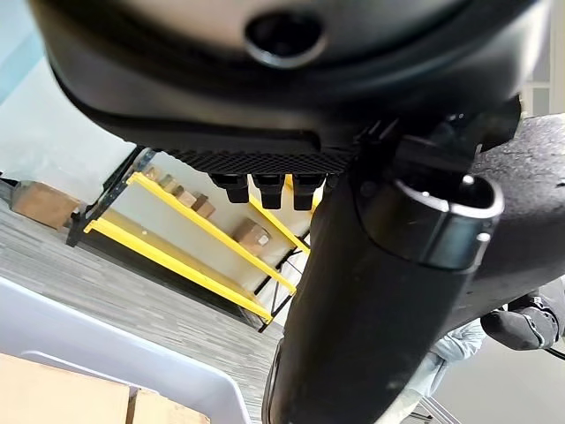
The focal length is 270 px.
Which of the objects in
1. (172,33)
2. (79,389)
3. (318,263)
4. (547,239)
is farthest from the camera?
(79,389)

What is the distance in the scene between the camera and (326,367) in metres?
0.077

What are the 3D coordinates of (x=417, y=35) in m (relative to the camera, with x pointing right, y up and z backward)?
(0.020, 0.031, -0.043)

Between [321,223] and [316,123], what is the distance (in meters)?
0.029

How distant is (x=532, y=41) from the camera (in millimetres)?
43

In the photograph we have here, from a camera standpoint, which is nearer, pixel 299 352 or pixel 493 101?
pixel 493 101

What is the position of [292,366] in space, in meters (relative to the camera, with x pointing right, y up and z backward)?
(-0.001, -0.045, -0.085)

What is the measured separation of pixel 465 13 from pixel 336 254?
5.1cm

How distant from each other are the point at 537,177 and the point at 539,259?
0.102 ft

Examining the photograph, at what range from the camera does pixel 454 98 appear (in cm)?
5.0

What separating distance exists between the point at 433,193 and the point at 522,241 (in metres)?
0.069

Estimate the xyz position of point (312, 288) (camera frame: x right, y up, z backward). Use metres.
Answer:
(0.005, -0.018, -0.077)

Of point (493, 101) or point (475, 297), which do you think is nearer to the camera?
point (493, 101)

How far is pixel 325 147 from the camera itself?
0.060 m

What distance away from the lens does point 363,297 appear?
66 millimetres

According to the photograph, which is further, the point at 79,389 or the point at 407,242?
the point at 79,389

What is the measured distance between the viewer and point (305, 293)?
8.0cm

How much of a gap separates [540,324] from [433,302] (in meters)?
0.189

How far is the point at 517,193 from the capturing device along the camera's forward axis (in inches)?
3.87

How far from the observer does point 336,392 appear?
0.079 metres

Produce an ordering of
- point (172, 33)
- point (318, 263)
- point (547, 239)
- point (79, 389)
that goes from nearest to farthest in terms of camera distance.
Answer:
1. point (172, 33)
2. point (318, 263)
3. point (547, 239)
4. point (79, 389)

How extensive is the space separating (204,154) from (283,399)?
0.084m

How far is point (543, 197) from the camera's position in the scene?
9.7cm
